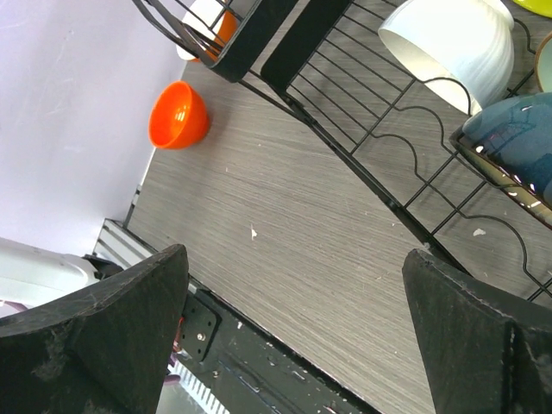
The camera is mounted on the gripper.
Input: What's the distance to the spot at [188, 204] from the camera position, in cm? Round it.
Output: 62 centimetres
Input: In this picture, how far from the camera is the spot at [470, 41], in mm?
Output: 256 millimetres
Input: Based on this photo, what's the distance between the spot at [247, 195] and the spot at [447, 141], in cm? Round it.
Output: 28 centimetres
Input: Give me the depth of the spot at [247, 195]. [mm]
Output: 531 millimetres
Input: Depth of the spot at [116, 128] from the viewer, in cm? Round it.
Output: 75 centimetres
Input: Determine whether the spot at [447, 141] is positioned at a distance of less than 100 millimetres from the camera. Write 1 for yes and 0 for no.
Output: 0
